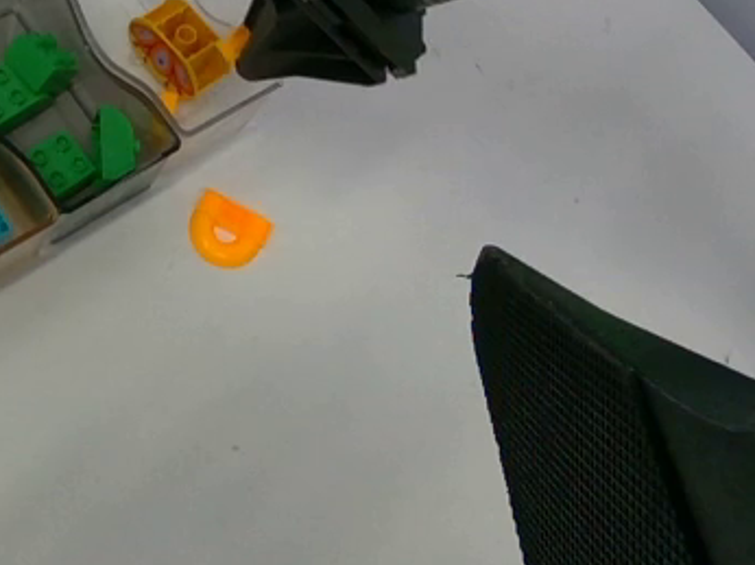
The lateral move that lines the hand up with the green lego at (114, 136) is 79 mm left.
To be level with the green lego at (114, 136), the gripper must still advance 244 mm.
